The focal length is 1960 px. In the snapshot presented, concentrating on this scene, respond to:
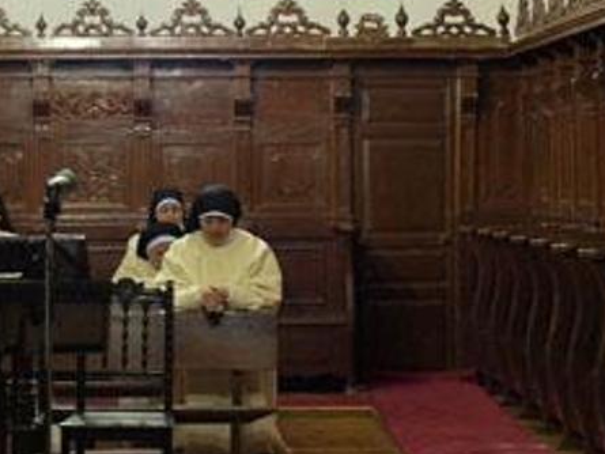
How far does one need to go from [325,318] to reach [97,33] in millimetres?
2651

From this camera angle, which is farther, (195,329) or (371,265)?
(371,265)

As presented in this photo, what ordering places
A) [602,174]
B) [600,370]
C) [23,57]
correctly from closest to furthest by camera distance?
1. [600,370]
2. [602,174]
3. [23,57]

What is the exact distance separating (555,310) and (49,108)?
4.71 meters

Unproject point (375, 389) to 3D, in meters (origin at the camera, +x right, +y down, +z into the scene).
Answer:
(0.51, 1.13, 13.69)

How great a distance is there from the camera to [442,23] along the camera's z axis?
14284 millimetres

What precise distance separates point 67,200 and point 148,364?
13.5ft

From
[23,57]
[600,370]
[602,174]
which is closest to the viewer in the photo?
[600,370]

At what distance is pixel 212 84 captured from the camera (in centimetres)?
1408

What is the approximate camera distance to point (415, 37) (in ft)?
46.6

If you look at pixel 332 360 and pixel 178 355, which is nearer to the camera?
pixel 178 355

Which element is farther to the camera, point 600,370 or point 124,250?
point 124,250

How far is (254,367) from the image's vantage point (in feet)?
33.2

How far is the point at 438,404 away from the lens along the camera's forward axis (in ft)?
42.0

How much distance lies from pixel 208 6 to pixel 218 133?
1.54m

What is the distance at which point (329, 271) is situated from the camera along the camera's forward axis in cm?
1392

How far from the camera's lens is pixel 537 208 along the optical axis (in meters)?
13.8

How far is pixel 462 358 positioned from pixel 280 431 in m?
2.87

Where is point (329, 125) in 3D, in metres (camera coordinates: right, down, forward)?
(0.20, -0.73, 14.16)

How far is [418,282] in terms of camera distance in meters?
14.4

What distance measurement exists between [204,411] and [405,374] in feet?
16.7

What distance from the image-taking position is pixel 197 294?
33.9 feet

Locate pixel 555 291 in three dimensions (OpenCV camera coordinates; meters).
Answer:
(1.38, 0.35, 10.78)
